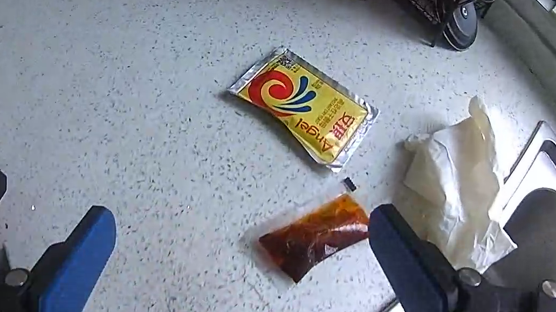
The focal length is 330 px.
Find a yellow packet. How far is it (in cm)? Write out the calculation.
Position in the image: (303, 107)
Endpoints: (252, 65), (359, 146)
Size in the image = √((359 - 252)² + (146 - 65)²) = 134 px
Actual size ≈ 10.0 cm
Distance = focal length × actual size / size in the image = 330 × 10.0 / 134 = 24.6 cm
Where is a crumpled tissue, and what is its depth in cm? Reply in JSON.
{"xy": [451, 180], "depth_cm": 17.2}
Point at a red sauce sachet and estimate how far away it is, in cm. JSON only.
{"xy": [314, 236], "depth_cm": 17.9}
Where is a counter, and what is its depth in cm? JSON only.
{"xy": [155, 50], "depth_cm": 25.8}
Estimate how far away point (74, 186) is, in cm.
19.3
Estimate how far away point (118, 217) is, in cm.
18.6
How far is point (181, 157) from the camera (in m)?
0.210
